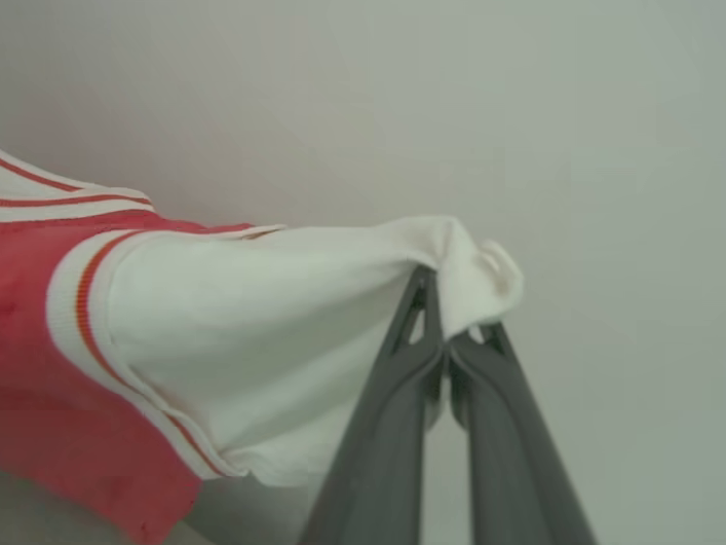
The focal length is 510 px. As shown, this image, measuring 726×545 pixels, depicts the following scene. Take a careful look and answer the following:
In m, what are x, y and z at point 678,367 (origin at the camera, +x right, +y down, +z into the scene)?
(0.190, 0.058, 0.281)

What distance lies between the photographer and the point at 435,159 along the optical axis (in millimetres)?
275

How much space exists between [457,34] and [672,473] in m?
0.311

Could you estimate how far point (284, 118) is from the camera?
0.296m

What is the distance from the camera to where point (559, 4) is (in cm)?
22.2

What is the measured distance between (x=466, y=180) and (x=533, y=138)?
43 mm

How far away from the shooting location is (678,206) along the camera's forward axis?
0.242m

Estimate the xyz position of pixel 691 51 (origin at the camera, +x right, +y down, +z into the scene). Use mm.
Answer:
(153, -104, 210)

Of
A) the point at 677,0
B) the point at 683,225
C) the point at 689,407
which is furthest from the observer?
the point at 689,407

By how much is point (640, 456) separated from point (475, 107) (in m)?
0.253

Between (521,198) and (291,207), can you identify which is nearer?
(521,198)

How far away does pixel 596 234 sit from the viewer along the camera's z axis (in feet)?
0.863

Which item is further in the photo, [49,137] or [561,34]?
[49,137]

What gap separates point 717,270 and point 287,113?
0.257 metres

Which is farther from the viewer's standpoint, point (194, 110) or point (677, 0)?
point (194, 110)

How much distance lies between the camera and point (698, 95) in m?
0.217

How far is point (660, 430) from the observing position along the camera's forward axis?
303 millimetres

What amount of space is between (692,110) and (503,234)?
0.115 metres

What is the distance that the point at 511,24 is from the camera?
0.233 metres

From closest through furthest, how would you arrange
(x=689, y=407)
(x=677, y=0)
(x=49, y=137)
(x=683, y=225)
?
1. (x=677, y=0)
2. (x=683, y=225)
3. (x=689, y=407)
4. (x=49, y=137)

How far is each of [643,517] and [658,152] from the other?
0.866ft

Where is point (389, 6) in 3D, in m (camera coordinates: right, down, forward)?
(0.013, -0.136, 0.250)

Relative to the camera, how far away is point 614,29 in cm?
21.8
